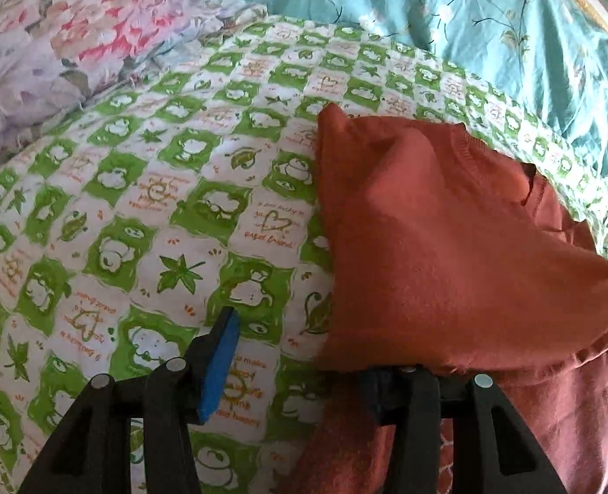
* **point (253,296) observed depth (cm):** 13.4
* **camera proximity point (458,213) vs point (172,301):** point (172,301)
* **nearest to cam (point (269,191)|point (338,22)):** point (269,191)
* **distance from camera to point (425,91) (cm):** 27.3
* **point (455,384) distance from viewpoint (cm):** 7.2
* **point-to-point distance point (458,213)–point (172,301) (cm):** 19.4
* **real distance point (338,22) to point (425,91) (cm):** 16.6
